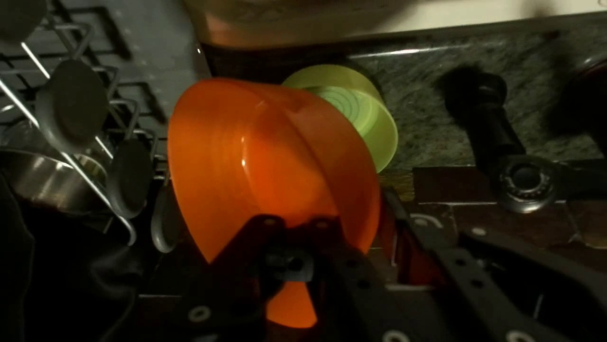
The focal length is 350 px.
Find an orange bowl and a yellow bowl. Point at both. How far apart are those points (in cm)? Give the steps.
Orange bowl: at (237, 162), depth ~ 22.9 cm
Yellow bowl: at (338, 83), depth ~ 26.2 cm
Difference in the image plane ~ 9.2 cm
Depth difference = 26.2 - 22.9 = 3.3 cm
Distance = sqrt(difference in the image plane**2 + depth difference**2) = sqrt(9.2**2 + 3.3**2) = 9.8 cm
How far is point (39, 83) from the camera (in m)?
0.282
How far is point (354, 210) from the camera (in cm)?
13.1
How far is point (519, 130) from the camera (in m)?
0.324
